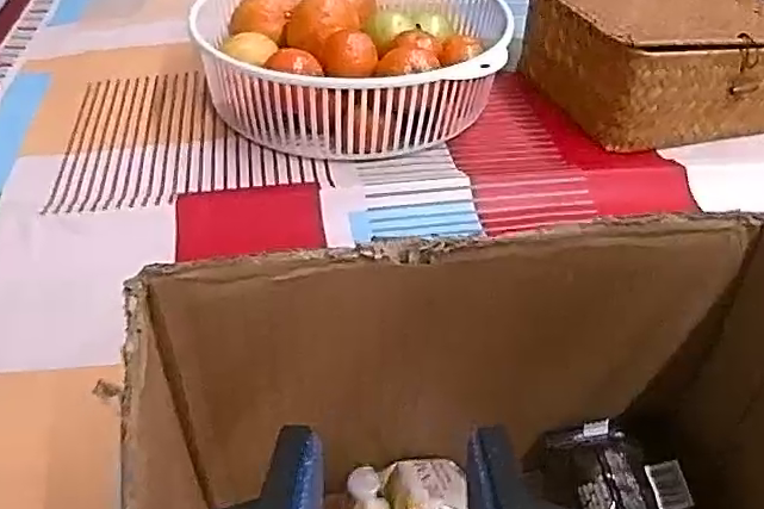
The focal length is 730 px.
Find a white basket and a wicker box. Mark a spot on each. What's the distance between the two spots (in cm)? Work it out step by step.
White basket: at (305, 116), depth: about 48.6 cm
Wicker box: at (650, 62), depth: about 49.4 cm
Difference across the image: about 24.9 cm
Depth difference = 49.4 - 48.6 = 0.8 cm
Straight-line distance = sqrt(difference across the image^2 + depth difference^2) = sqrt(24.9^2 + 0.8^2) = 24.9 cm
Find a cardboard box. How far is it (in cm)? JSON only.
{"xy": [715, 326], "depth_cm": 28.4}
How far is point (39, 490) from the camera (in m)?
0.311
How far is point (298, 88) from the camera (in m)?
0.469
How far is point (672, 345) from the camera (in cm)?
28.6
